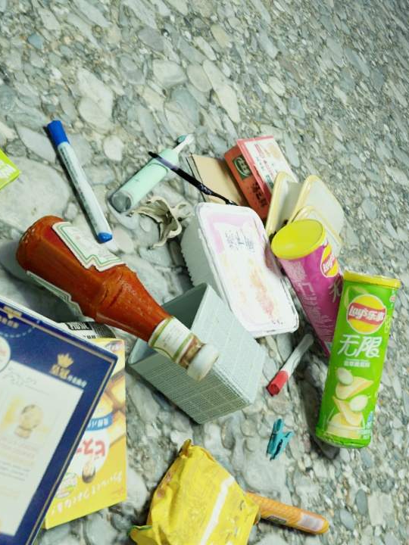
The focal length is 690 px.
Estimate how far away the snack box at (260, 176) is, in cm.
102.1
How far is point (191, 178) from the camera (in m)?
0.89
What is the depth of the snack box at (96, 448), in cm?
56.5
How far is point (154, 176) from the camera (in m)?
0.86
